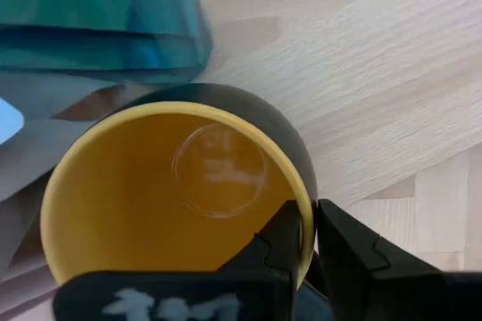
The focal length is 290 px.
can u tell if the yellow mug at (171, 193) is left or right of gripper left
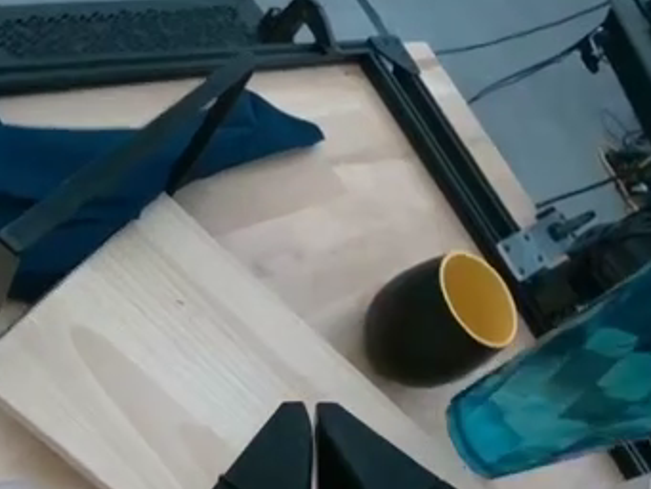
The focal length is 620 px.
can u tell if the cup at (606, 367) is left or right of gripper right
